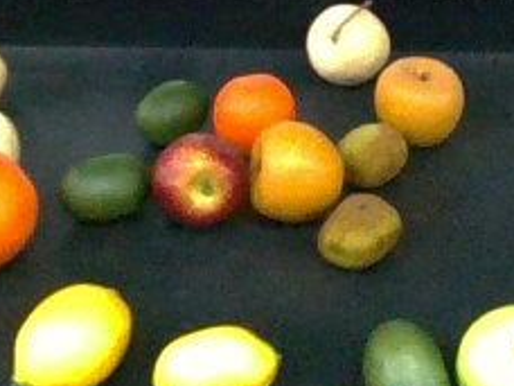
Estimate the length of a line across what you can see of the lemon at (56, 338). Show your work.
True span ≈ 7.5 cm
Opposite edges: (17, 335), (126, 346)
Apparent span = √((126 − 17)² + (346 − 335)²) = 110 px
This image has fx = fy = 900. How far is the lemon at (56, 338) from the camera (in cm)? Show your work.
Depth = focal length × true span ÷ apparent span = 900 × 7.5 ÷ 110 = 61.4 cm
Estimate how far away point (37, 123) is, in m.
0.918
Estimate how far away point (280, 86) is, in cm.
85.7
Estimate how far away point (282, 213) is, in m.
0.757
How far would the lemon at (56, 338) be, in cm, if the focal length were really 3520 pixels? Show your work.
Depth = focal length × true span ÷ apparent span = 3520 × 7.5 ÷ 110 = 240.0 cm
